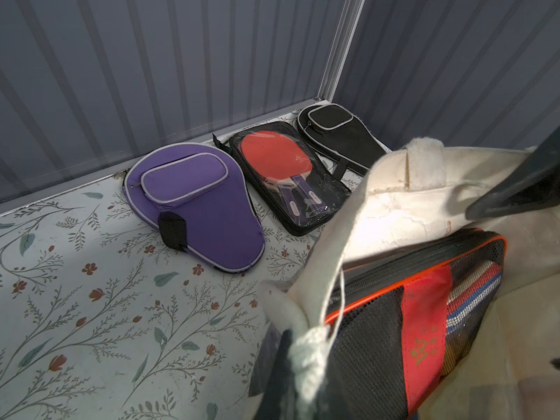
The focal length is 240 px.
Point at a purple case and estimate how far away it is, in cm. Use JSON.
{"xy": [184, 187], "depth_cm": 41.8}
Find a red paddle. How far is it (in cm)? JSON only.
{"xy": [272, 153], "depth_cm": 51.4}
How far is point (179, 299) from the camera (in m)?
0.34
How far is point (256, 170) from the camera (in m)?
0.47
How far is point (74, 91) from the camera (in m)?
0.34
